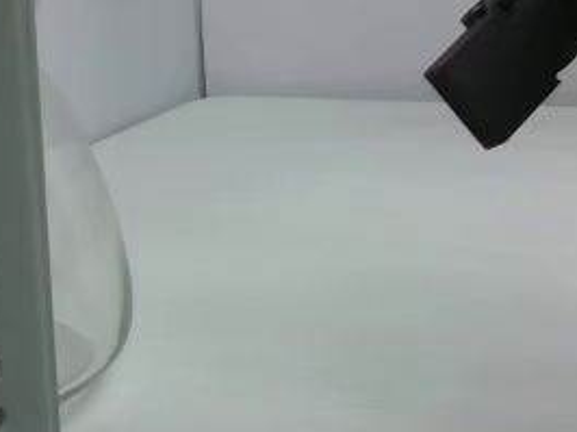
I need to know: is the spot at <328, 14> over 0.4 meters from the camera? (yes/no)
Yes

Can you measure the spot at <335, 357> to the spot at <283, 276> in m?
About 0.08 meters

I'm trying to figure out if the spot at <326, 168> or the spot at <356, 250> is closer to the camera. Which?
The spot at <356, 250>

What's farther from the viewpoint: the spot at <335, 357> or the spot at <77, 100>?
The spot at <77, 100>

Along the viewing direction, how far away is the spot at <380, 5> in m?
About 0.76 meters

How far away from the viewer does the spot at <283, 276> sit in m?
About 0.48 meters

